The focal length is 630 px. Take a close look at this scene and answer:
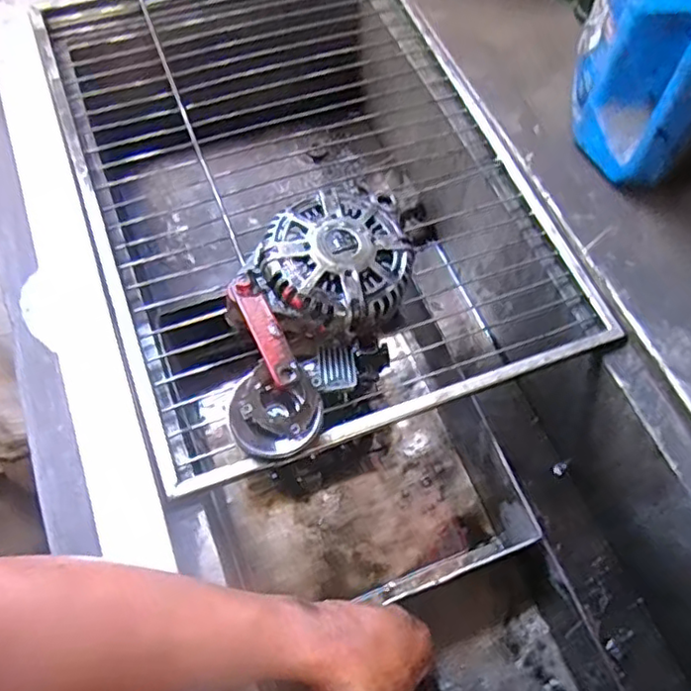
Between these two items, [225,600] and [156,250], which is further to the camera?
[156,250]

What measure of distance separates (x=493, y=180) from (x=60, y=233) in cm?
58.4

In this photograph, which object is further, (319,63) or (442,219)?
(319,63)

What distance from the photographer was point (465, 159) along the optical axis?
2.249 ft

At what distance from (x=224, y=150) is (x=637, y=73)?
0.402 m

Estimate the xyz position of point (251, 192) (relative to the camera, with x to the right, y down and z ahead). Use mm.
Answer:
(-95, -155, 642)

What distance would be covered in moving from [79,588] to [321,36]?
64.7cm

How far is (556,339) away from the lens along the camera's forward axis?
0.591 m

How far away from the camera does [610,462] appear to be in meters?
0.636

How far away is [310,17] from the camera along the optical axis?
2.479 ft

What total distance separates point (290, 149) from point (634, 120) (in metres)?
0.337

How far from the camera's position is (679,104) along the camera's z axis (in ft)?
1.717

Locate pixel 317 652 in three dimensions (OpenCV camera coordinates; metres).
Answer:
(-0.018, 0.199, 0.411)

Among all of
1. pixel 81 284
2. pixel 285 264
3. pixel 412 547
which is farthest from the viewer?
pixel 81 284

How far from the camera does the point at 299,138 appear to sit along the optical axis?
682 millimetres

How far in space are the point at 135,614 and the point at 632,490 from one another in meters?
0.467

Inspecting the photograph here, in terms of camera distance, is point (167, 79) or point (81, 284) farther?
point (81, 284)

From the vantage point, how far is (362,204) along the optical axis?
57.6 cm

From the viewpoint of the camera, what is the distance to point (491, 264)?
2.063ft

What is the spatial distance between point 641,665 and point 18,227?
2.421 ft

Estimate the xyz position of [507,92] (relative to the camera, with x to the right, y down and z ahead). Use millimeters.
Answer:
(180, -282, 707)

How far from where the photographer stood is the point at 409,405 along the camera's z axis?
1.793 feet

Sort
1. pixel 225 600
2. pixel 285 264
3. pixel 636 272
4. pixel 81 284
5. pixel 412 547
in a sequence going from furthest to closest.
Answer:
pixel 81 284, pixel 412 547, pixel 636 272, pixel 285 264, pixel 225 600
